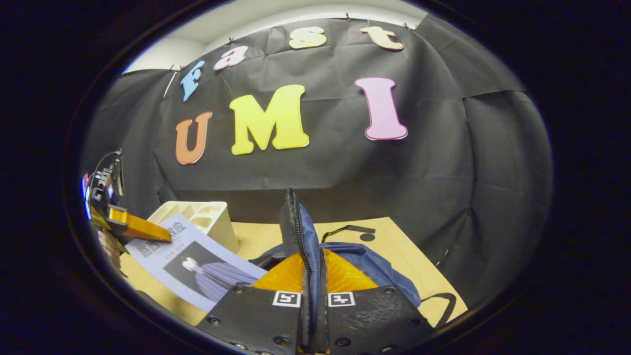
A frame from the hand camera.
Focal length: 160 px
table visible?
yes
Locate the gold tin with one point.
not visible
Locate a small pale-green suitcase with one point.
can't see any small pale-green suitcase
